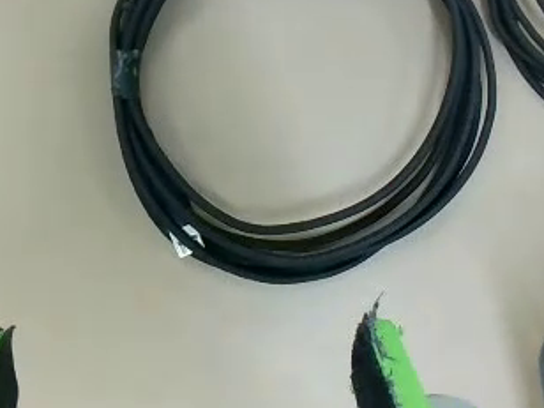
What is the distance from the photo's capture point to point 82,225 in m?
0.275

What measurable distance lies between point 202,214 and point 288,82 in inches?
2.72

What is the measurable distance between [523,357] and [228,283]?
15.6 centimetres

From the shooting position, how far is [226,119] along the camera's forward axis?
10.81 inches

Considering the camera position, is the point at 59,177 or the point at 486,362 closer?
the point at 59,177

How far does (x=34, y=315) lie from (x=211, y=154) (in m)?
0.111

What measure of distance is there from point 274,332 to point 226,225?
55 millimetres

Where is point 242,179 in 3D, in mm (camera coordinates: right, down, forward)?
(-13, -11, 279)

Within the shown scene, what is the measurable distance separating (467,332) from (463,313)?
0.010 m

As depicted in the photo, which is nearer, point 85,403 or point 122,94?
point 122,94

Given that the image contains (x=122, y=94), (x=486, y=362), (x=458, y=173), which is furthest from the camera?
(x=486, y=362)

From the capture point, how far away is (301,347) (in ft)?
0.957

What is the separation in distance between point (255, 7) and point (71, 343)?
0.174m

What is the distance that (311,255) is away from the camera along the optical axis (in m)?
0.276

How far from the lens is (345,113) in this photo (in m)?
0.279

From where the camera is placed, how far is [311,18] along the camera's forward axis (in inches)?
10.73

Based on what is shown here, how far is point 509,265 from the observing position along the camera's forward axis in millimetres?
297

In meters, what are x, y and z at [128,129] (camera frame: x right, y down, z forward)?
(-0.060, -0.031, 0.261)

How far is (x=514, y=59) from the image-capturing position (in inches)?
11.08

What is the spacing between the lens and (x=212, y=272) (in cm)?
28.3

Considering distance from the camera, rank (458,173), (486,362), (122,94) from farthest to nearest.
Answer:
(486,362) > (458,173) > (122,94)

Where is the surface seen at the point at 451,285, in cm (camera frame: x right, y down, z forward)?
(8.6, 3.9, 29.5)
